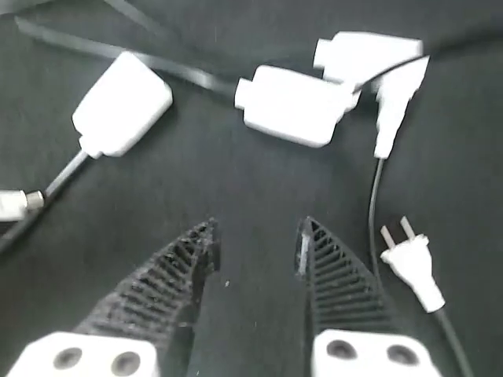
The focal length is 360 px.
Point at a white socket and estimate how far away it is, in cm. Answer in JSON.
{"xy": [122, 102], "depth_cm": 19.0}
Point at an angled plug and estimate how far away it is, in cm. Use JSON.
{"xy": [365, 55], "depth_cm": 18.5}
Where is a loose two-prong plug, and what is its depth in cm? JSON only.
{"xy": [412, 263], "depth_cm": 19.9}
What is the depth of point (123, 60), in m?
0.19
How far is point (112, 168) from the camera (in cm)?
20.8
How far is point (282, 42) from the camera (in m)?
0.21
